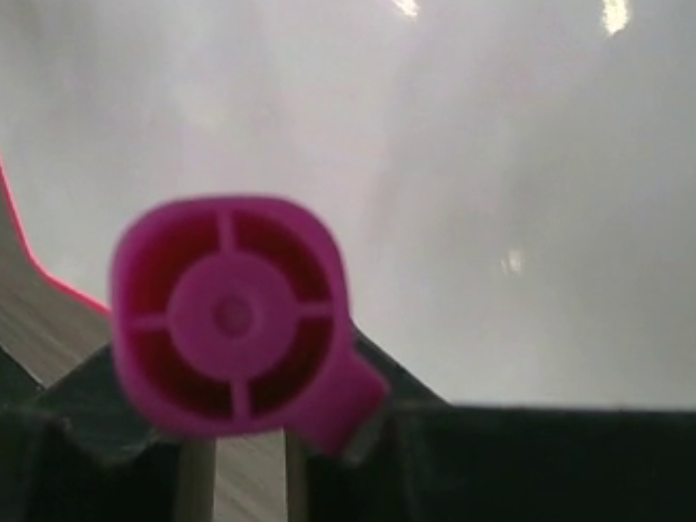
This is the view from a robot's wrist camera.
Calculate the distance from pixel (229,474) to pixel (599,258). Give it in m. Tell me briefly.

The vector from pixel (229,474) to pixel (599,258) has a length of 0.248 m.

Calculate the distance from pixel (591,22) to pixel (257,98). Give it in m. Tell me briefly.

The vector from pixel (591,22) to pixel (257,98) has a length of 0.119 m.

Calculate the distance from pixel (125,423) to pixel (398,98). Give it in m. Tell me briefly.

The vector from pixel (125,423) to pixel (398,98) has a length of 0.172 m.

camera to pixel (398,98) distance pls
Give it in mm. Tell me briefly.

From the viewpoint of this photo, pixel (398,98) is 230 mm away.

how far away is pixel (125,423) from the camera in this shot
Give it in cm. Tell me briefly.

From the viewpoint of this photo, pixel (125,423) is 7.3 cm away.

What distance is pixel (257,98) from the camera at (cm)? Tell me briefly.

From the lens, pixel (257,98) is about 26.8 cm away.

